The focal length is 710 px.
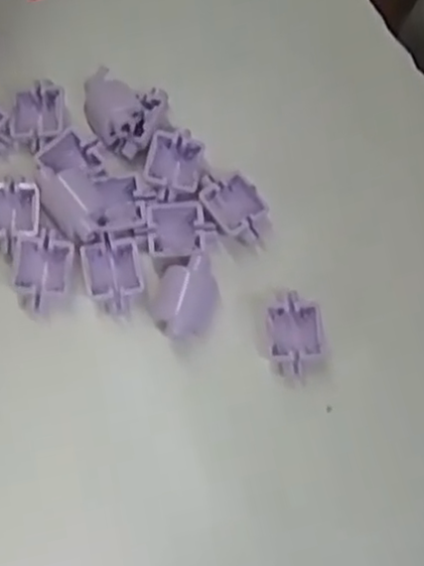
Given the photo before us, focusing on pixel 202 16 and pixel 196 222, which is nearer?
pixel 196 222

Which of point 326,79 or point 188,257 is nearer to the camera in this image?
point 188,257

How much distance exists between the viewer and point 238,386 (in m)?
0.278

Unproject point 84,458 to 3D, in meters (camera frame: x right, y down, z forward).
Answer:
(-0.048, 0.065, 0.268)

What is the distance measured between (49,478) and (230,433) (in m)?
0.070

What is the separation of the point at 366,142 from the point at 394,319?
0.067 m

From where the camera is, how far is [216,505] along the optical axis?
0.873 feet

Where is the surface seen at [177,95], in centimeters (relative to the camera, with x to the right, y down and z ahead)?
(-1.3, -7.3, 27.3)

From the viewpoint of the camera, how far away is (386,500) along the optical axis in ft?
0.858

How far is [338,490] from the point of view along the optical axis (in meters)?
0.265

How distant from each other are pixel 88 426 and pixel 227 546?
0.067 metres

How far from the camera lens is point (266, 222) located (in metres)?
0.259

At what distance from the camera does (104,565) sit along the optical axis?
0.255 meters

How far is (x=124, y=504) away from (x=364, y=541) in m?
0.086

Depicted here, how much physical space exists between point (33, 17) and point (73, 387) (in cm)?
14.8

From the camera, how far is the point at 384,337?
0.880ft

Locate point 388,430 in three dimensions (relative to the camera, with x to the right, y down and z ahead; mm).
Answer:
(64, 54, 267)

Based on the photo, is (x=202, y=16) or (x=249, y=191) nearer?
(x=249, y=191)

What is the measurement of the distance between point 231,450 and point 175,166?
0.357 ft

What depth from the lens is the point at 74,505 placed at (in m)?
0.262

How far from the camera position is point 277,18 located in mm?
283
